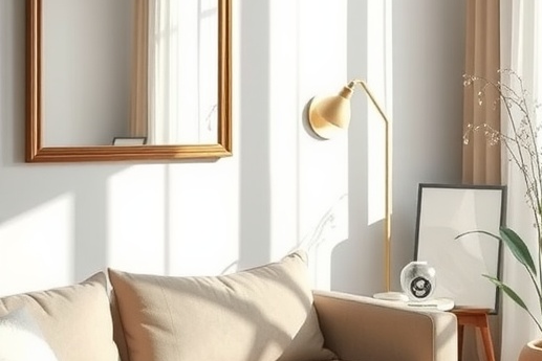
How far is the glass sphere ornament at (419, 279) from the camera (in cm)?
490.2
